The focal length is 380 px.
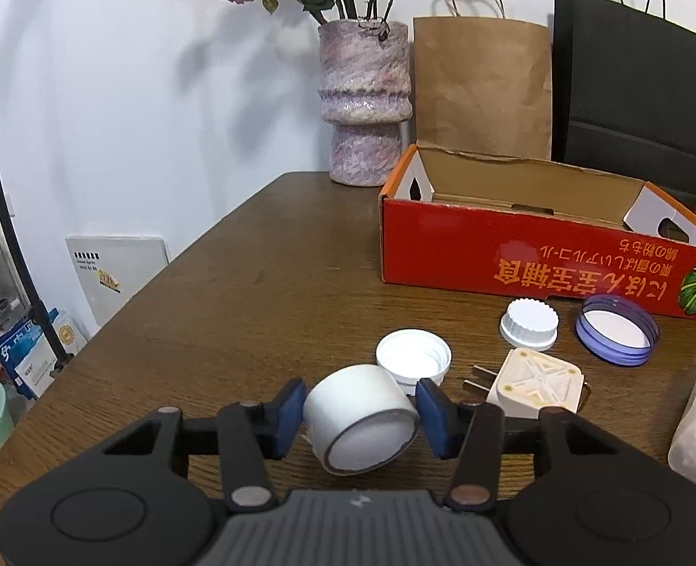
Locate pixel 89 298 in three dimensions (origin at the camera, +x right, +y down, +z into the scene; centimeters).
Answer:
(-82.9, 4.3, 98.9)

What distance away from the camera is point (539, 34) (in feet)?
1.297

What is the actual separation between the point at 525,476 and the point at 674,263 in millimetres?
214

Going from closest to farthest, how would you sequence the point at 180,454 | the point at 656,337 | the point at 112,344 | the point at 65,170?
the point at 180,454, the point at 656,337, the point at 112,344, the point at 65,170

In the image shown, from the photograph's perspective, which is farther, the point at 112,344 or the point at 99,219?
the point at 99,219

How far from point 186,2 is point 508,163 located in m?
0.643

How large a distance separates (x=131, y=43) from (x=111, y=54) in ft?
0.215

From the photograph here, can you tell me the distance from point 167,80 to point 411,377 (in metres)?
0.732

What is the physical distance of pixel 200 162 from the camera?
686 mm

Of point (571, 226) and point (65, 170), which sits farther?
point (65, 170)

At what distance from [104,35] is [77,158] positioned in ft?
1.078

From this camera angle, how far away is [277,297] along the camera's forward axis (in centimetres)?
28.7

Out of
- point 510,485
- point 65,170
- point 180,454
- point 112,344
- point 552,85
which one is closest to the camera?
point 180,454

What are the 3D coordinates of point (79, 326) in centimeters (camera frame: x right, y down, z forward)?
(-97.5, 14.6, 109.3)

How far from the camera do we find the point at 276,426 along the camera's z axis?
0.098m

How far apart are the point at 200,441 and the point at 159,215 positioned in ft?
2.669

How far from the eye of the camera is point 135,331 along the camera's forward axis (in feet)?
0.832

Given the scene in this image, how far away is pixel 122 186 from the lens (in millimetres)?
756

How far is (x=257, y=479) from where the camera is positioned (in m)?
0.064

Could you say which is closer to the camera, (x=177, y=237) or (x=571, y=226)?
(x=571, y=226)

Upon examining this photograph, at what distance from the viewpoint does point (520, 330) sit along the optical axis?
0.719ft

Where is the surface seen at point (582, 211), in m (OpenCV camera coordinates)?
(0.309, -0.097, 0.419)

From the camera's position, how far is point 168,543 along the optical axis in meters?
0.042
